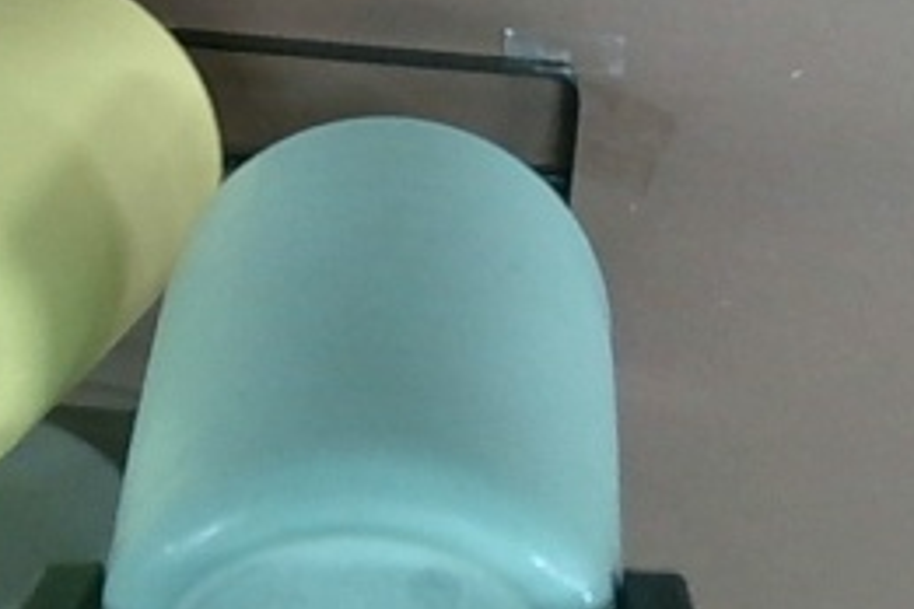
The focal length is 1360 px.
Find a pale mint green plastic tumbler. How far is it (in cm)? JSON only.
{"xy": [362, 558], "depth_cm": 13.5}
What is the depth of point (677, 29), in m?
0.34
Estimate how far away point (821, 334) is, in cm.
35.9
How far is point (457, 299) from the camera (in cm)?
16.7
